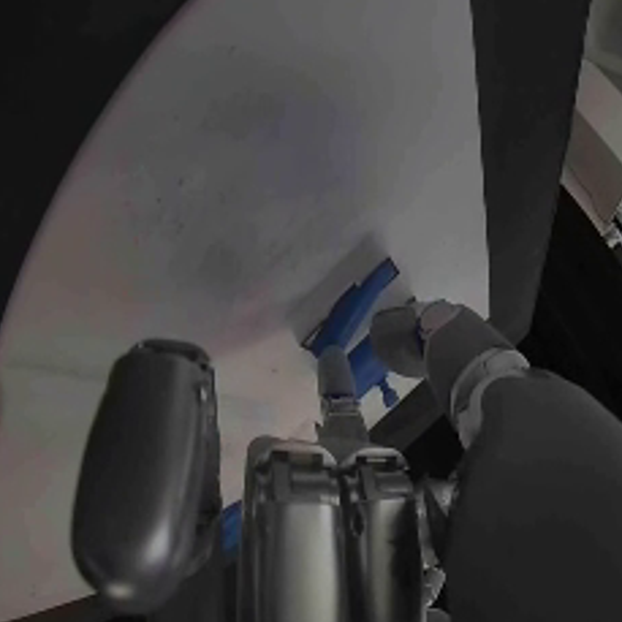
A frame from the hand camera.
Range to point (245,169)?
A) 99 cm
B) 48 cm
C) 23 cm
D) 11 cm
D)
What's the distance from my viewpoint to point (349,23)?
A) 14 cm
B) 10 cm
B)
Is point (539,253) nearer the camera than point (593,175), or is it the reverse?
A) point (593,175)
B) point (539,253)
B)
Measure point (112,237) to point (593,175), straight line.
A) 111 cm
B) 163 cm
B)
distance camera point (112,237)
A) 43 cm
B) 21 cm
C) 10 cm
C)
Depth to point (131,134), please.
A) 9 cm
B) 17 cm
A)
